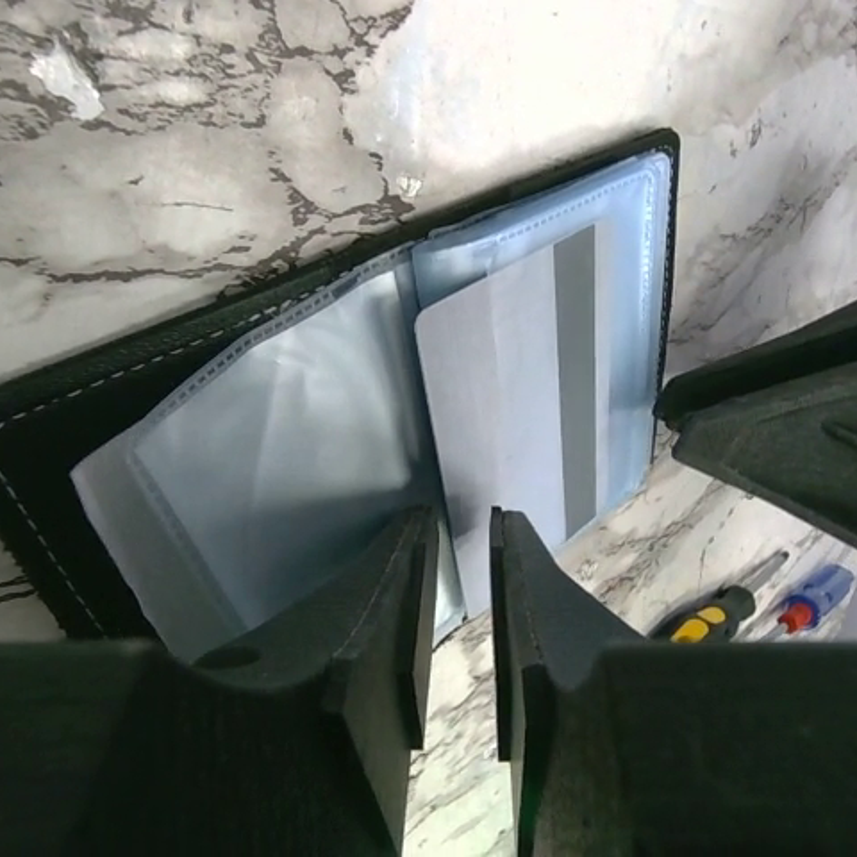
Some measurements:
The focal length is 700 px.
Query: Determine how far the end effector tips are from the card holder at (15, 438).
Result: 8.3 centimeters
